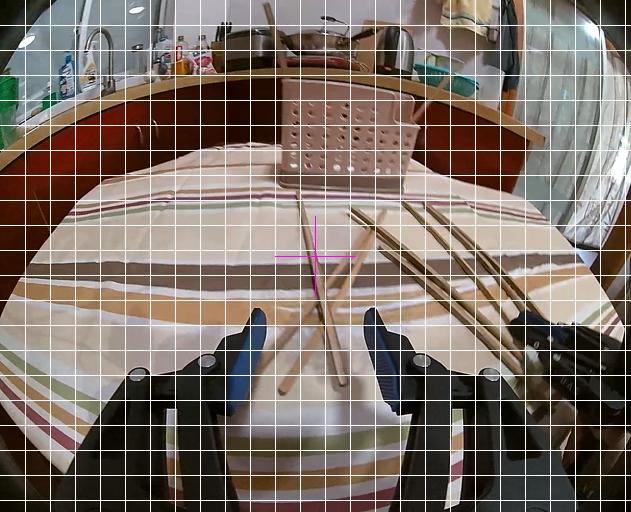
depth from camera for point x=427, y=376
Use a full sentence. The camera sees point x=427, y=376 at a depth of 6.7 centimeters.
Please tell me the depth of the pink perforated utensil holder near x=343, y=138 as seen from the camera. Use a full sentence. In this image, the depth of the pink perforated utensil holder near x=343, y=138 is roughly 27.9 centimeters.
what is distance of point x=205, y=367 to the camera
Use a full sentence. Point x=205, y=367 appears at a camera distance of 7.1 centimeters.
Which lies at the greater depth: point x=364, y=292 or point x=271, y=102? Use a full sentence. Of point x=364, y=292 and point x=271, y=102, the one with the larger depth is point x=271, y=102.
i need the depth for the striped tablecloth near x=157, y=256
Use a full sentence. The camera is separated from the striped tablecloth near x=157, y=256 by 20.3 centimeters.
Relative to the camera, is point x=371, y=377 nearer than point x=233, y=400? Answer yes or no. No.
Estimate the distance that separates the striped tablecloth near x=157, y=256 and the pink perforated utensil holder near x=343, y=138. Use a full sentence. Going straight from the striped tablecloth near x=157, y=256 to the pink perforated utensil holder near x=343, y=138 covers 25.3 centimeters.
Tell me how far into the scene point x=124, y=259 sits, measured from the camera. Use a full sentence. Relative to the camera, point x=124, y=259 sits at a depth of 19.3 centimeters.
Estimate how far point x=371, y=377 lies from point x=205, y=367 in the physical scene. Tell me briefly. Straight-line distance, point x=205, y=367 to point x=371, y=377: 10.8 centimeters.
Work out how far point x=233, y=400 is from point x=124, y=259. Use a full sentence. Going straight from point x=233, y=400 to point x=124, y=259 covers 21.8 centimeters.
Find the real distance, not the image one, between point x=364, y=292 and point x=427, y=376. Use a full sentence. The estimated distance from point x=427, y=376 to point x=364, y=292 is 12.6 centimeters.
